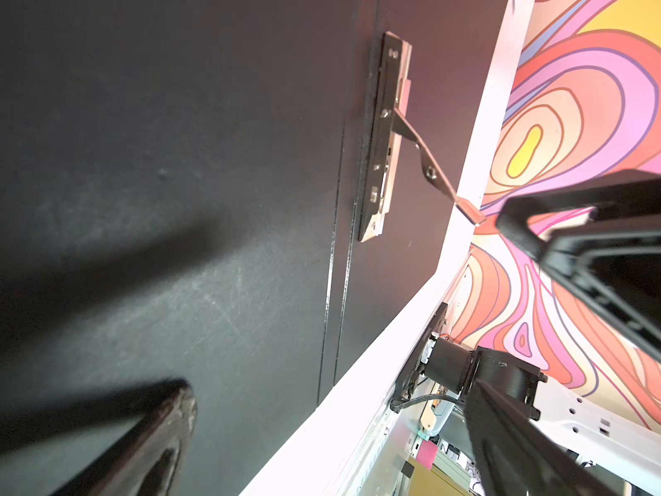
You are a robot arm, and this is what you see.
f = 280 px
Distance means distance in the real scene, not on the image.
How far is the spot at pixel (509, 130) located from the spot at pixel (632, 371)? about 50.6 centimeters
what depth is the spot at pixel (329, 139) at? about 11.6 centimeters
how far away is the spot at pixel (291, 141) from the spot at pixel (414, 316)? about 29.8 centimeters
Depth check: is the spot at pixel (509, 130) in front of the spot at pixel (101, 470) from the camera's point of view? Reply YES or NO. NO
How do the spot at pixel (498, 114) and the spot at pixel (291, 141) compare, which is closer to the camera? the spot at pixel (291, 141)
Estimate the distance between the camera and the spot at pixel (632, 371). about 55.7 centimeters
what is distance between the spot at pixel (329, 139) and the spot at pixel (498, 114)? about 43.0 centimeters
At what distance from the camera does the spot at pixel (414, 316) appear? about 34.8 centimeters
